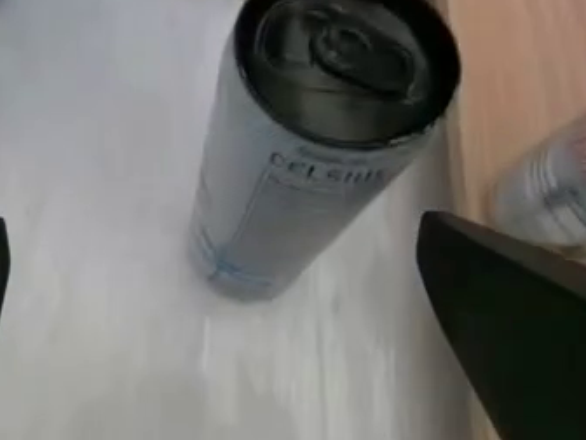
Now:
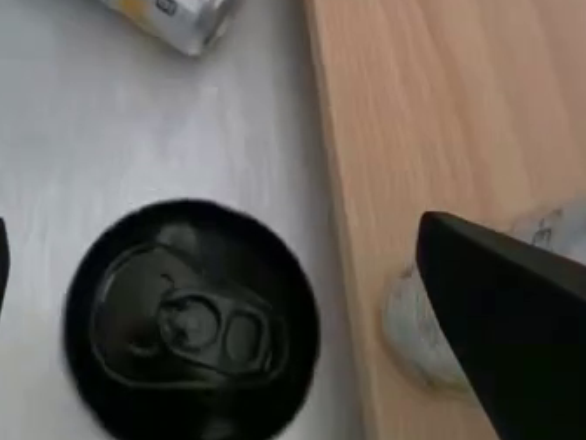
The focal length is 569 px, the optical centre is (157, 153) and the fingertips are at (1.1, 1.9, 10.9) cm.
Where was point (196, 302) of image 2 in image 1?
[343, 37]
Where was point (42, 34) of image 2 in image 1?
out of view
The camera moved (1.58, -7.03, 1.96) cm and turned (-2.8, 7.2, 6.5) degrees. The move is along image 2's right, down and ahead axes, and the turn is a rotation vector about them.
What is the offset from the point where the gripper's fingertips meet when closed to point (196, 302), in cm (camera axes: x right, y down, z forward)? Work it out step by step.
Match in image 1: (343, 37)
Lens distortion: small
Corrected for the turn = (343, 37) rotated by (2.8, -7.2, -6.5) degrees = (253, -4)
Shift in y = -4 - 302 = -306 px
Pixels from centre = -4 - 153 = -157 px
Depth = (focal length * move down - pixels from centre * move ahead) / shift = (569 * (-7.03) - (-157) * 1.96) / (-306) = (-4000.07 - (-307.72)) / (-306) = -3692.35 / (-306) = 12.1 cm
Right of the camera = (x - centre x) * depth / focal length = (196 - 157) * 12.1 / 569 = 0.8 cm
Down from the camera = (y - centre y) * depth / focal length = (302 - 153) * 12.1 / 569 = 3.2 cm
From the fingertips = (right, down, depth) - fingertips = (0.8, 3.2, 12.1) - (1.1, 1.9, 10.9) = (-0.3, 1.3, 1.2) cm
Would closing now pinch that exact spot? maybe
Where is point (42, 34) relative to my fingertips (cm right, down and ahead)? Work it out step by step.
Match in image 1: out of view, so can't triangulate
Depth: about 32.0 cm
Right of the camera = (x - centre x) * depth / focal length = (42 - 157) * 32.0 / 569 = -6.5 cm
Down from the camera = (y - centre y) * depth / focal length = (34 - 153) * 32.0 / 569 = -6.7 cm
From the fingertips = (right, down, depth) - fingertips = (-6.5, -6.7, 32.0) - (1.1, 1.9, 10.9) = (-7.6, -8.6, 21.1) cm
Would closing now pinch that exact spot? no
